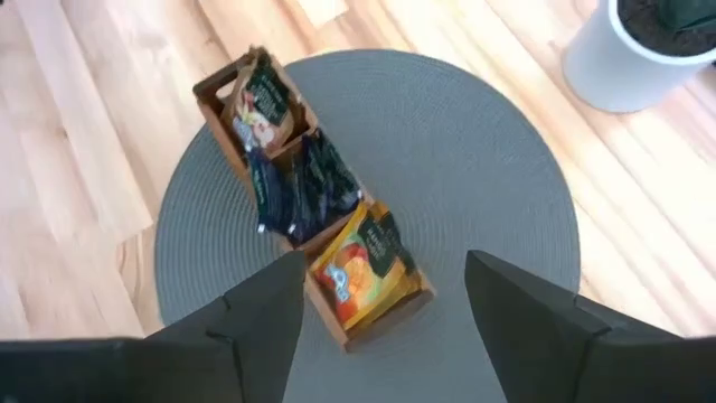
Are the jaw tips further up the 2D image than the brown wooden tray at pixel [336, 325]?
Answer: Yes.
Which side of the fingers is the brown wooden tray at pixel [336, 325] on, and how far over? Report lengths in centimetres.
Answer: Left by 2.4 cm.
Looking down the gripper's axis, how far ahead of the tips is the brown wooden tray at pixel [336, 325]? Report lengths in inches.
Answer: 4.4 in.
